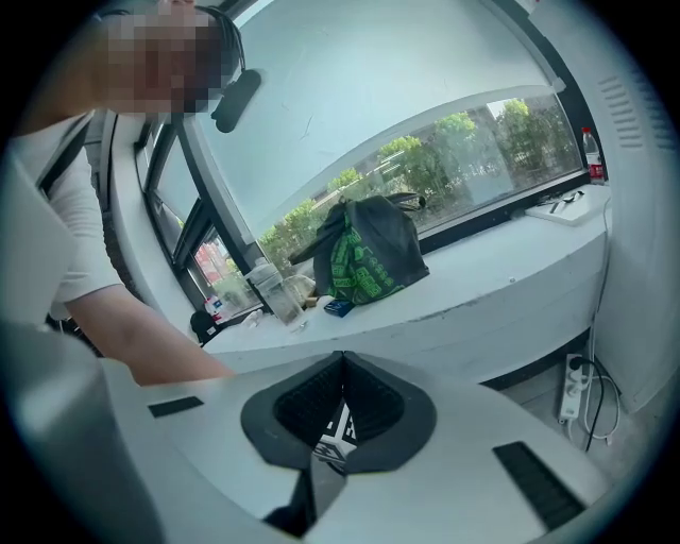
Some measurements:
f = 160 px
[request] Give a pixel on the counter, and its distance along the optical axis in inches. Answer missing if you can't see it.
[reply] (478,276), 10.9 inches
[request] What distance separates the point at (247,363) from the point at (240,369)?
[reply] About 4.9 inches.
